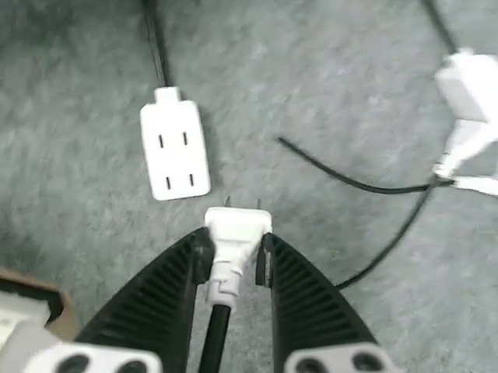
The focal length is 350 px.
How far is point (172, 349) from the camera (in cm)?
8.0
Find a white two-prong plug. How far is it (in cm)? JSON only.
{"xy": [237, 225], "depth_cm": 12.5}
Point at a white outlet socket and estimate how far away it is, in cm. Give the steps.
Pixel: (175, 151)
Endpoints: (166, 87), (181, 197)
Apparent size = √((181 − 166)² + (197 − 87)²) = 111 px
Physical size ≈ 5.6 cm
Distance from the camera = focal length × physical size / apparent size = 350 × 5.6 / 111 = 17.7 cm
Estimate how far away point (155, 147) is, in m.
0.175
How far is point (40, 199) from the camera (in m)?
0.189
